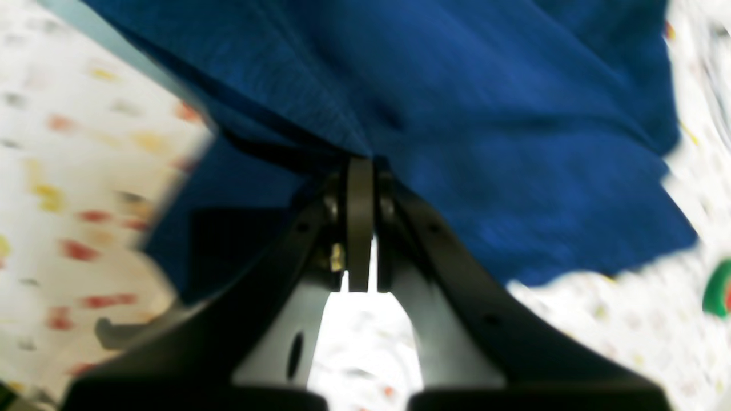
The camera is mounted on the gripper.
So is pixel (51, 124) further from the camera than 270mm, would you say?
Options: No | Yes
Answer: No
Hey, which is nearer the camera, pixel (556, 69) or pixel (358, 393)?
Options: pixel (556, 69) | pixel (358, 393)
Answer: pixel (556, 69)
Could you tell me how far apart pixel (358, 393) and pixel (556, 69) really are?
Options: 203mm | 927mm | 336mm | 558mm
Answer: 203mm
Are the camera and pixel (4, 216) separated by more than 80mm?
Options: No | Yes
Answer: Yes
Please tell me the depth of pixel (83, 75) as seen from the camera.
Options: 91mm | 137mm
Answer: 137mm
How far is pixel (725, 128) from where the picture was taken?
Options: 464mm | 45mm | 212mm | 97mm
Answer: 212mm
